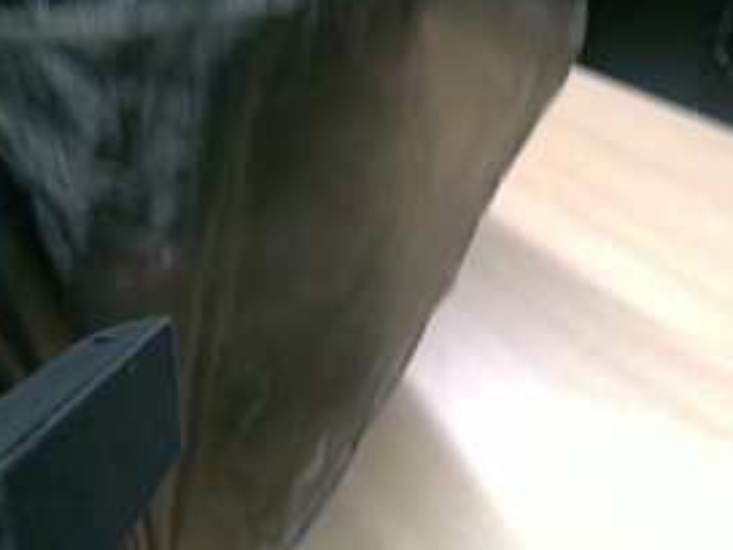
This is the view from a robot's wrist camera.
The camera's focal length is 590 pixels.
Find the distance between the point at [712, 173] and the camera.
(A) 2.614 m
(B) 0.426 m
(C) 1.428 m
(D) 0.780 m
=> B
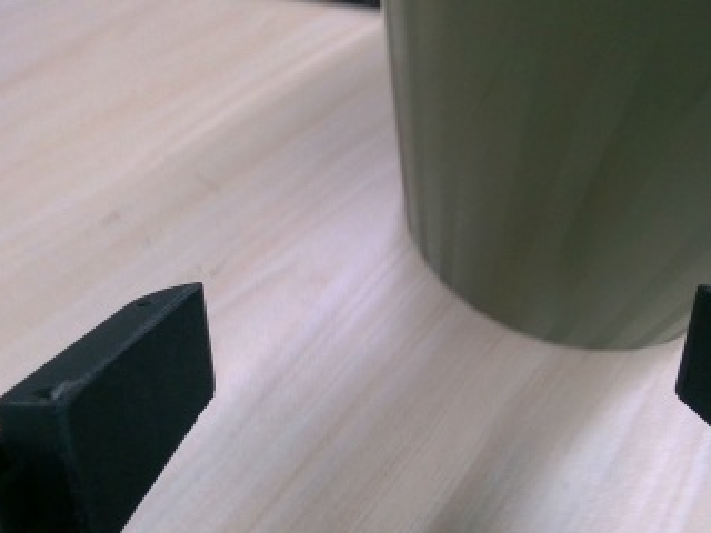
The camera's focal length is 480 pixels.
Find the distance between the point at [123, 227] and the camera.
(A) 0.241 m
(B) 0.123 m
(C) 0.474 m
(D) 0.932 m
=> A
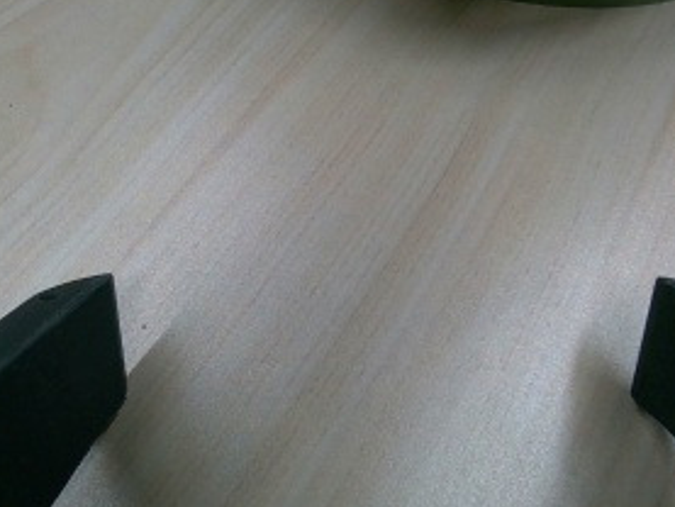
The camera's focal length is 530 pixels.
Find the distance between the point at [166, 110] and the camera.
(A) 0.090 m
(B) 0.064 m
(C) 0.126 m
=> C
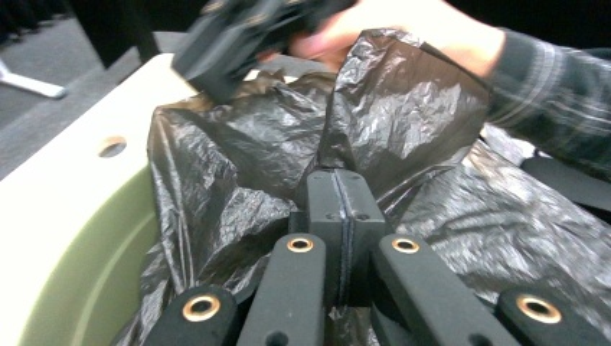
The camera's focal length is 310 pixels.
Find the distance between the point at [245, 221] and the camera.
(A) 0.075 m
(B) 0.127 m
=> B
